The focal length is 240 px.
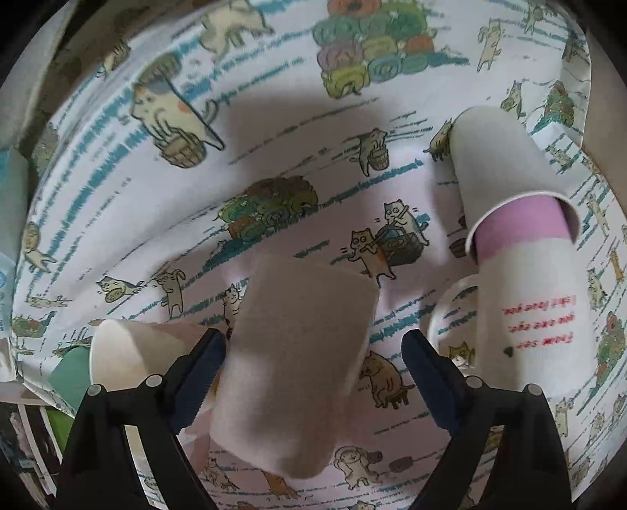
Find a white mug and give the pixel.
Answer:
[536,313]

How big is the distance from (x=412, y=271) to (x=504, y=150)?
0.104 metres

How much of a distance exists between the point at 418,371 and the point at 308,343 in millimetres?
48

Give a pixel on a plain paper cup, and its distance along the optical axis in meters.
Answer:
[294, 364], 0.093 meters

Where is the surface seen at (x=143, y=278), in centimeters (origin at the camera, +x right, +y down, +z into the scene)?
(-14.7, 1.2, 17.0)

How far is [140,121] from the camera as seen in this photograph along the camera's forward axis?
6.5 centimetres

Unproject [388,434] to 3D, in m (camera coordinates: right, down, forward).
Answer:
(0.051, 0.115, 0.128)

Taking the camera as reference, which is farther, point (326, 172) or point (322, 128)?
point (326, 172)

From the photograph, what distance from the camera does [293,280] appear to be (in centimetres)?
10.3

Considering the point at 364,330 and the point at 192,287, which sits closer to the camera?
the point at 364,330

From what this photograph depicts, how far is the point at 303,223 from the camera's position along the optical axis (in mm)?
181

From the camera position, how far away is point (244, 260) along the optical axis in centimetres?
18.5

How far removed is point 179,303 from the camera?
0.629 ft

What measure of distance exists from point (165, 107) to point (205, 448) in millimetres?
249

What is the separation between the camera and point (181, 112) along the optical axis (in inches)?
2.83

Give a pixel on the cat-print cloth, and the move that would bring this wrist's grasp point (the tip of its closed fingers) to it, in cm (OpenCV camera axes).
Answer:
[274, 129], offset (-2.0, -10.2, -2.7)

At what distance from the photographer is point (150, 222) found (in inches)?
4.50

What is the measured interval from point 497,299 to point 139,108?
0.177 m

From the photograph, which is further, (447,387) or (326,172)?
(326,172)

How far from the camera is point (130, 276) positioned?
0.156m
